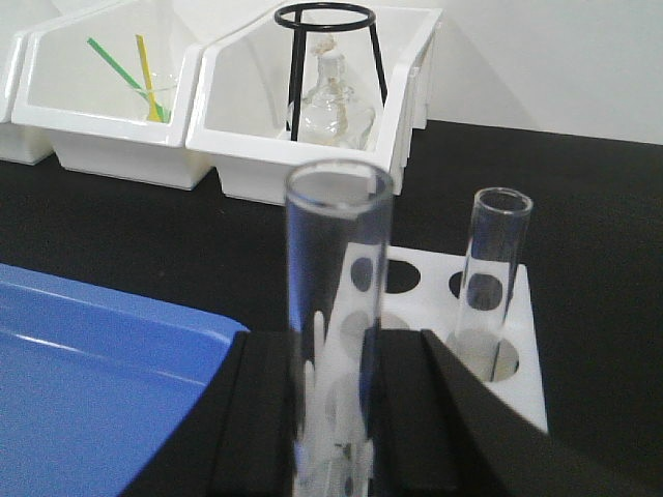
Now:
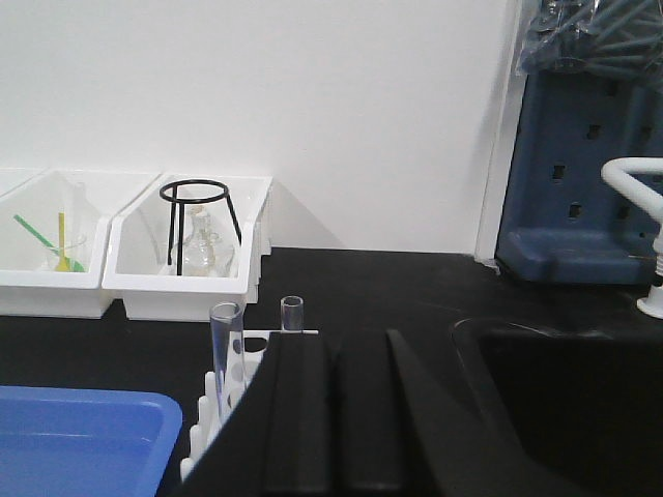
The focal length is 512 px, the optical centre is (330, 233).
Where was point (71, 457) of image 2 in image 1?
[99, 393]
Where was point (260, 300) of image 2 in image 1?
[405, 193]
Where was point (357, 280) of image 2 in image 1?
[558, 177]
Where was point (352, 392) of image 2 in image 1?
on the gripper
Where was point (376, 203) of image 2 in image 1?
[605, 59]
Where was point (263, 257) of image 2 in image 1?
[415, 131]
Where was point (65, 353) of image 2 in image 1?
[136, 231]
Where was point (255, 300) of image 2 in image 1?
[398, 191]
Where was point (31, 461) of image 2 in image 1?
[45, 389]
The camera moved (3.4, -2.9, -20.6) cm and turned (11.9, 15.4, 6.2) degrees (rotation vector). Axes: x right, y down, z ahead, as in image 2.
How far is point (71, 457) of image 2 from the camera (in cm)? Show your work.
Match in image 1: (99, 393)
Lens distortion: small
Without the rotation = (99, 393) rotated by (-11.9, -15.4, -6.2) degrees = (-103, 608)
Parallax in x = -103 - 71 = -174 px
Pixels from centre = -103 - 330 = -433 px
Depth = (focal length * move right - pixels from centre * move ahead) / parallax = (512 * 3.4 - (-433) * (-20.6)) / (-174) = (1740.8 - 8919.8) / (-174) = -7179 / (-174) = 41.3 cm
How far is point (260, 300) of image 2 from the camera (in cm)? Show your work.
Match in image 1: (405, 193)
Lens distortion: small
Without the rotation = (405, 193) rotated by (-11.9, -15.4, -6.2) degrees = (267, 300)
Parallax in x = 267 - 260 = 7 px, too small to triangulate
Estimated depth ≈ 64.2 cm
